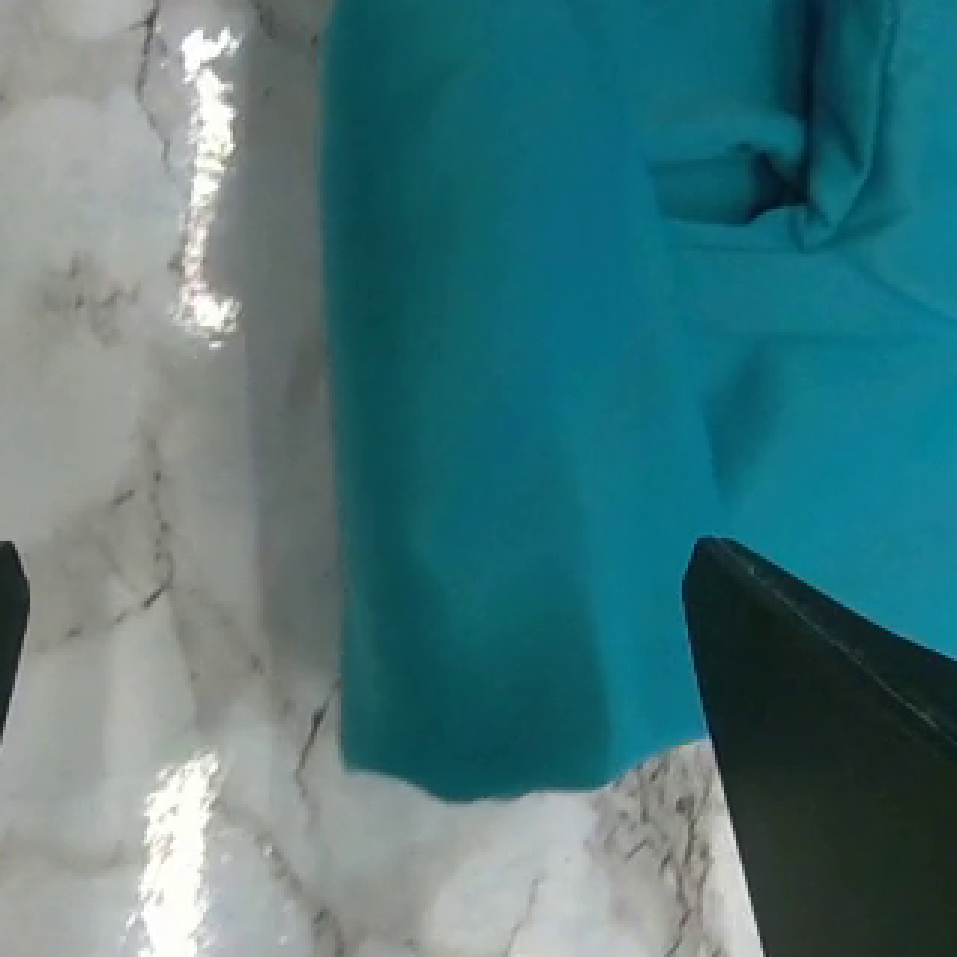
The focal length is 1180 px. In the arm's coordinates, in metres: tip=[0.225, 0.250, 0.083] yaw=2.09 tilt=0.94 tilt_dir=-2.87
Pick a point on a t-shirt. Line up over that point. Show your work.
T-shirt: at (509, 560)
Where the gripper would land: (243, 534)
Offset right in the picture ≈ 0.031 m
Offset up in the picture ≈ -0.002 m
Picture right, in the arm's axes = (cos(yaw), sin(yaw)) = (cos(2.09), sin(2.09)) = (-0.496, 0.868)
Picture up, in the arm's axes = (-sin(yaw), cos(yaw)) = (-0.868, -0.496)
Move = offset right · picture right + offset up · picture up = 0.031 · (-0.496, 0.868) + (-0.002) · (-0.868, -0.496) = (-0.014, 0.028) m
New position = tip + move = (0.225, 0.250) + (-0.014, 0.028) = (0.211, 0.278) m
Length of the move = √((-0.014)² + 0.028²) = 0.031 m
Lined up to begin with (within 0.02 m)? 0.031 ≥ 0.02, so no
